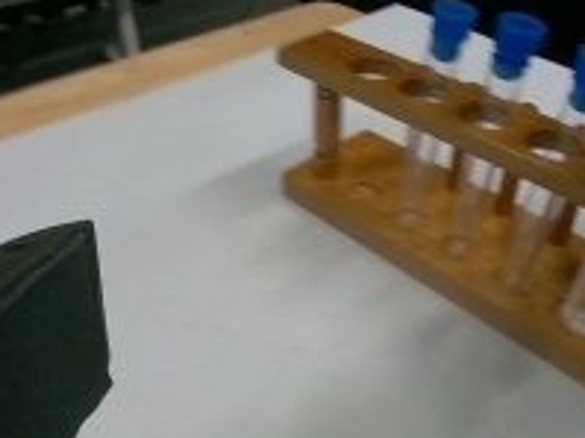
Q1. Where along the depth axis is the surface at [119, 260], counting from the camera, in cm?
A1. The surface at [119, 260] sits about 31.6cm away.

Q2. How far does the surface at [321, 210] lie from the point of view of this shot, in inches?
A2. 13.0in from the camera.

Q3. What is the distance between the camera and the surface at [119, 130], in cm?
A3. Roughly 41.2cm.

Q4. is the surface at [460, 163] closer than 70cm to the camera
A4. Yes

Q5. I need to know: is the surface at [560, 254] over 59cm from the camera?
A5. No

